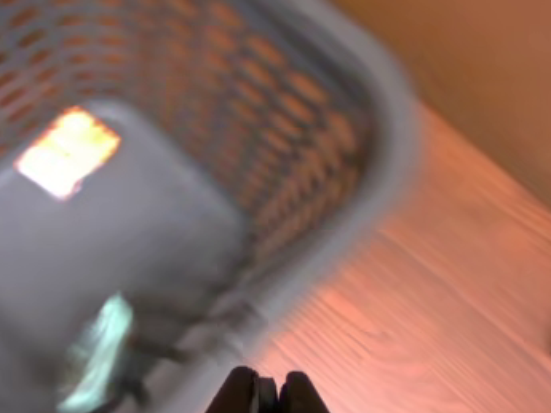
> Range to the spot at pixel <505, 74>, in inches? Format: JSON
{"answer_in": 22}
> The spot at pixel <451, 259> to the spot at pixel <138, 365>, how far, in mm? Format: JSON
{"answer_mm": 344}
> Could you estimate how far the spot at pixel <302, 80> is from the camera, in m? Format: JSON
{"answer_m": 0.31}
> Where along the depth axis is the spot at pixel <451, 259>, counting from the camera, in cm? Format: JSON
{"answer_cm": 57}
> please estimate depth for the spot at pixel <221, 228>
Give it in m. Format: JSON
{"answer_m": 0.49}
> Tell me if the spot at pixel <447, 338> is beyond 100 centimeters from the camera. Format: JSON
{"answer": false}
